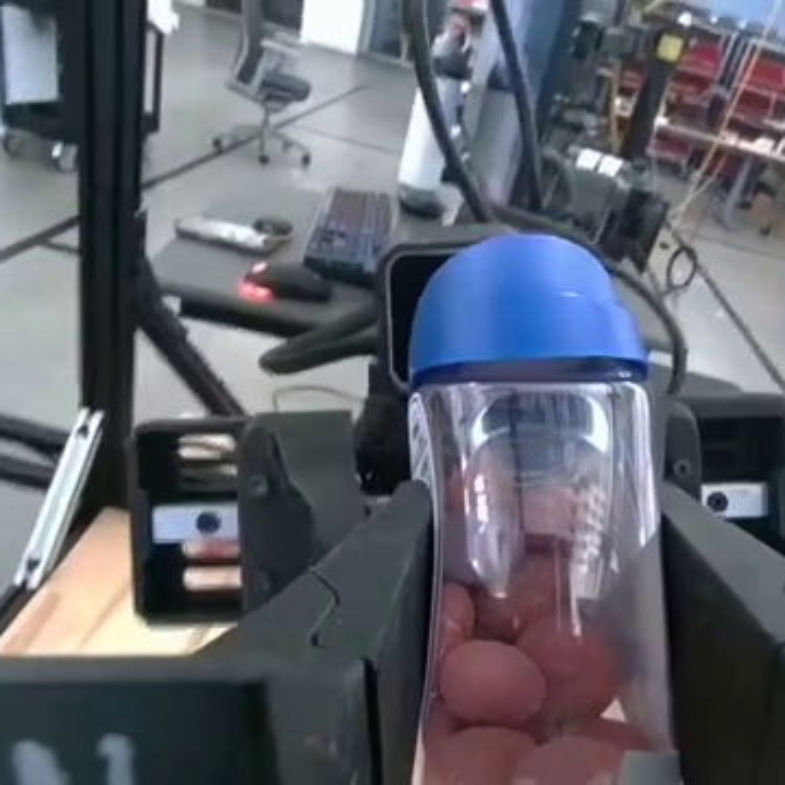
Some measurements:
Query: need to line up on the blue cap at pixel [522, 304], how much each way
In centimetres, please. Tell me briefly.
Result: 0.2 cm left and 3.4 cm up in the gripper's frame.
Query: Please tell me how far I should go up or down in the gripper frame to center on the blue-capped bottle at pixel [546, 690]. In centimetres, please. Tell me briefly.
Result: A correction of 0.9 cm down.
